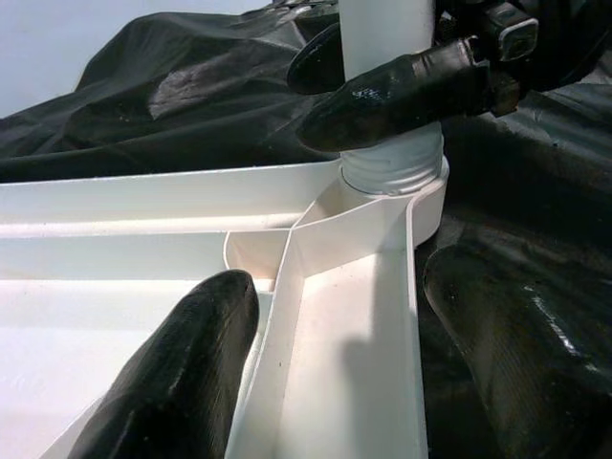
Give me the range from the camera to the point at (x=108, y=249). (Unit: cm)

That's 19.2cm.

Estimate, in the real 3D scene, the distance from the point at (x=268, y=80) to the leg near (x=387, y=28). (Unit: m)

About 0.240m, straight-line.

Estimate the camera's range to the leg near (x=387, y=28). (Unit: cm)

That's 14.2cm.

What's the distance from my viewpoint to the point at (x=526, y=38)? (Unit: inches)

I'd say 5.1in.

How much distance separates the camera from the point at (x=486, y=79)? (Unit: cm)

It's roughly 14.2cm from the lens.

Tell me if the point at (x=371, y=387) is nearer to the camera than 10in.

Yep.

